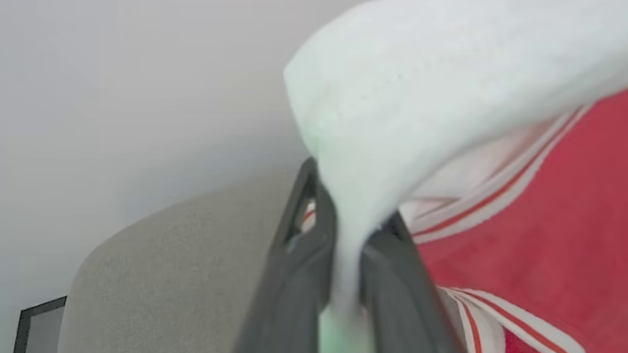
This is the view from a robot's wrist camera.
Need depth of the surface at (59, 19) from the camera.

49.6 centimetres

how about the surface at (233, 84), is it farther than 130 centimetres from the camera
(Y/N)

N

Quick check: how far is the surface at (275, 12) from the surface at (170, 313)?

32.5 centimetres

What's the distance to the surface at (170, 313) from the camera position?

47.5 centimetres

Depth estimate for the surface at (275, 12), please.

51.4 centimetres

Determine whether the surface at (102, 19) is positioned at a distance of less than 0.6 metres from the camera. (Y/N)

Y

